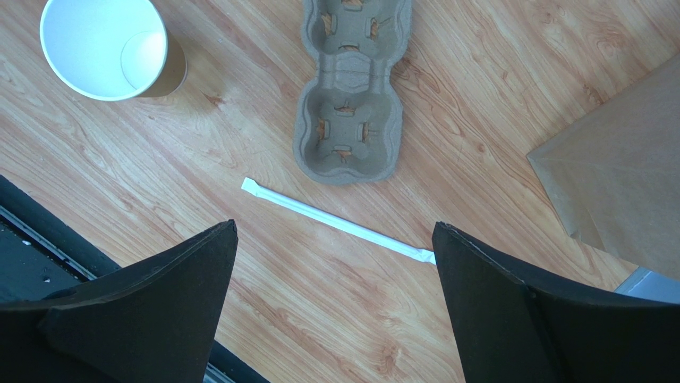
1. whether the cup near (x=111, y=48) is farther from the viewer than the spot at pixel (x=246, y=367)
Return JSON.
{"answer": false}
